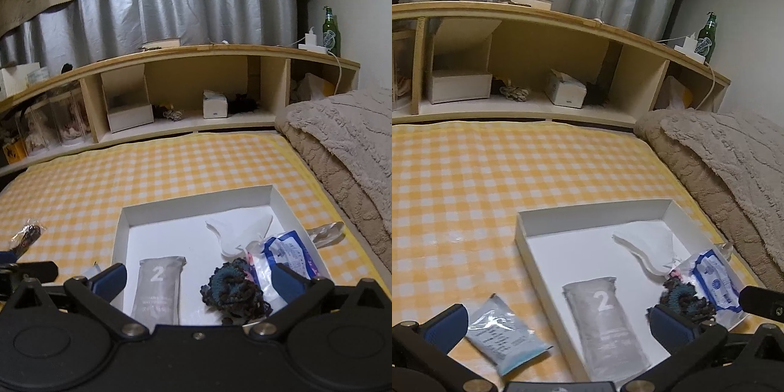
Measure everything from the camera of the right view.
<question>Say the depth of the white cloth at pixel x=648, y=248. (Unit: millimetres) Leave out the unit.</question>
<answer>447</answer>
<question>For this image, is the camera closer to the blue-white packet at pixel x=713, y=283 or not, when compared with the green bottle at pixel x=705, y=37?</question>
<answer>yes</answer>
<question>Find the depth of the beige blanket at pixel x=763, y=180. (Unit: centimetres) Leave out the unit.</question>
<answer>56</answer>
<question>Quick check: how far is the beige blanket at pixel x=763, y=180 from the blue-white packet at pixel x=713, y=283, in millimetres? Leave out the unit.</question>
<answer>332</answer>
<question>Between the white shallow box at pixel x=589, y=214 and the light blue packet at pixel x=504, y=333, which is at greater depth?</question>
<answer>white shallow box</answer>
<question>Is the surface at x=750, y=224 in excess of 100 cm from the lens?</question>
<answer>no</answer>
